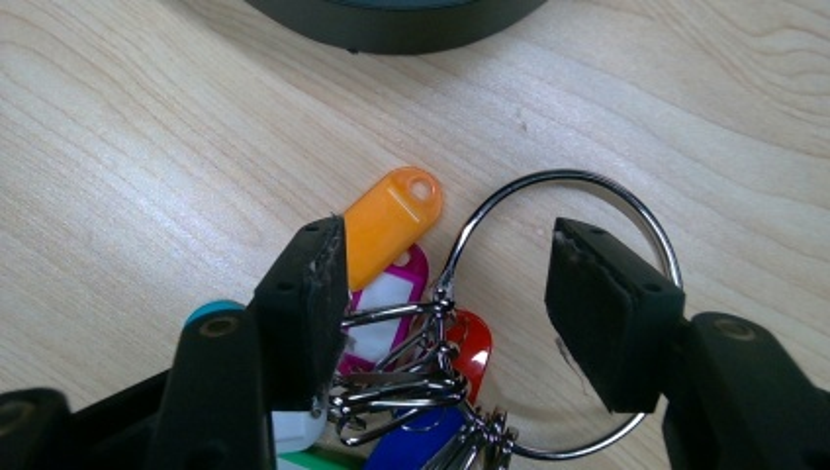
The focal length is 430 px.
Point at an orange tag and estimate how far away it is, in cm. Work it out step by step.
Location: (396, 210)
Opposite edges: (360, 197), (406, 248)
Apparent size = sqrt((406 - 360)**2 + (248 - 197)**2) = 69 px
Real size ~ 2.1 cm
Depth = focal length * real size / apparent size = 430 * 2.1 / 69 = 13.1 cm
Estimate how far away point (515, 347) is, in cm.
14.1
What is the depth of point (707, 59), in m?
0.140
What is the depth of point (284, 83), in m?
0.136
